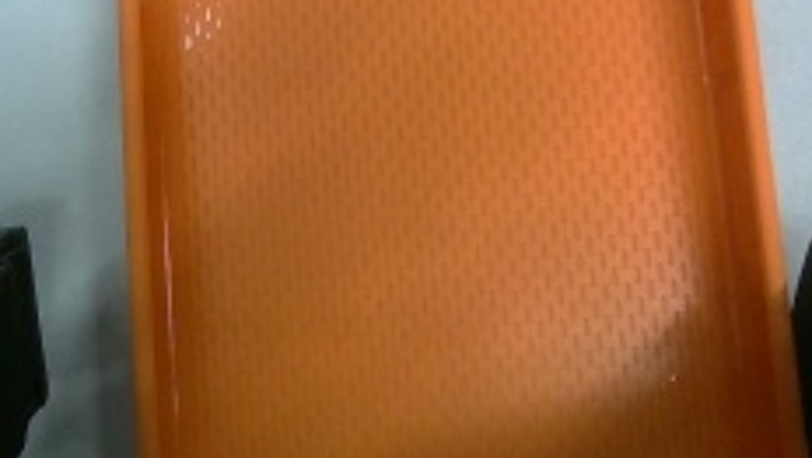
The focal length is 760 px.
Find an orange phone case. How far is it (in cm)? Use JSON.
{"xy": [470, 431], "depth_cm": 8.5}
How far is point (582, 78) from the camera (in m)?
0.098
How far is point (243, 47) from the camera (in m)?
0.101
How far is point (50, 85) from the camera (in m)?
0.104
